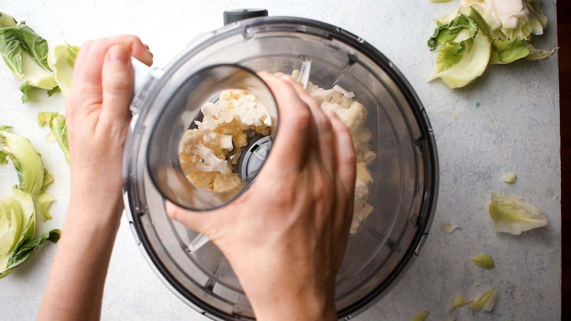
The point at [74, 252] sits 40.8 centimetres from the camera.
The pale cauliflower leaf seen at [460, 52] sits 47.3 centimetres from the camera.
The point at [45, 139] sits 50.8 centimetres from the camera.
The point at [134, 5] sits 49.3 centimetres from the camera.
The point at [376, 96] sits 41.3 centimetres from the camera.
The real-world distance between the pale cauliflower leaf seen at [460, 52] and the point at [376, 96] is approximately 10.8 centimetres.
A straight line from the point at [134, 5] to the point at [45, 139] would be 14.4 centimetres long.
